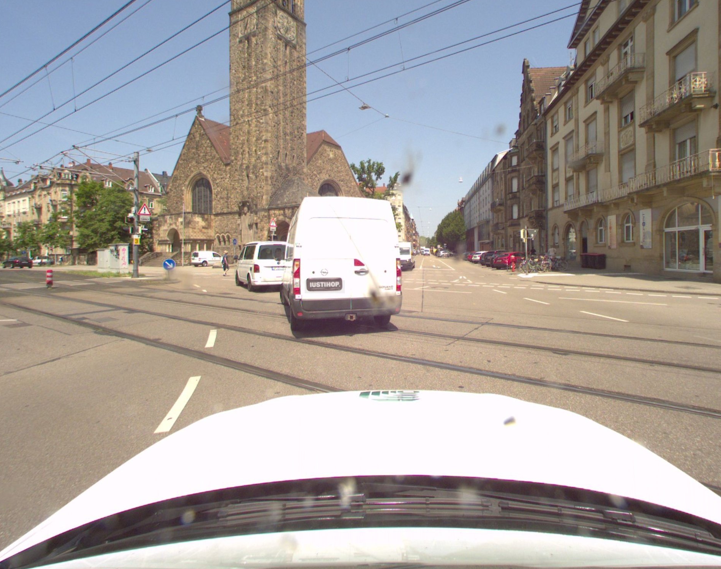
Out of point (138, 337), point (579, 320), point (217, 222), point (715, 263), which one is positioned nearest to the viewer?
point (138, 337)

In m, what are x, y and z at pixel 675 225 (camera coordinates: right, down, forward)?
(16.15, -2.96, 17.77)

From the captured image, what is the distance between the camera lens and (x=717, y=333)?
632 cm

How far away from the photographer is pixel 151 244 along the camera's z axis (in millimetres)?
60280

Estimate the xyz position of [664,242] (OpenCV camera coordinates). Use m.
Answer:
(16.22, -2.20, 18.60)

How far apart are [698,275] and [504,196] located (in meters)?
41.4

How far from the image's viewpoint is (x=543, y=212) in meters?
37.4

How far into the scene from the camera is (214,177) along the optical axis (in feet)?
165

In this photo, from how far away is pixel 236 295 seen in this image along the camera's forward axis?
1396cm

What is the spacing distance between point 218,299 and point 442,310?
731 cm

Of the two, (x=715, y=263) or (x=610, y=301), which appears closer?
(x=610, y=301)

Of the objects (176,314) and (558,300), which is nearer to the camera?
(176,314)

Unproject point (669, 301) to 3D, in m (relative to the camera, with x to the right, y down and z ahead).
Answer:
(9.75, 0.53, 11.15)

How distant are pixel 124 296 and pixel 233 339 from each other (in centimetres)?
972

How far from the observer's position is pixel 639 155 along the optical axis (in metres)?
20.1

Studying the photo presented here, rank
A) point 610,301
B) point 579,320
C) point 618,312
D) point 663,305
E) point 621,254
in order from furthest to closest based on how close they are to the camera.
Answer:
point 621,254 > point 610,301 > point 663,305 > point 618,312 > point 579,320

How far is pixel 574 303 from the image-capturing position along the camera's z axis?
10.8 m

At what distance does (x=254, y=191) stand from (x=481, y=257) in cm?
2858

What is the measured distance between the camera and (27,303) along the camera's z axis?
1253 centimetres

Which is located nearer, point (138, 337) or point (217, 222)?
point (138, 337)

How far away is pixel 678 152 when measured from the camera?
1715 cm

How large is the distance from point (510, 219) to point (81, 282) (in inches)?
1827

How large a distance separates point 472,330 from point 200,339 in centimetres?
484
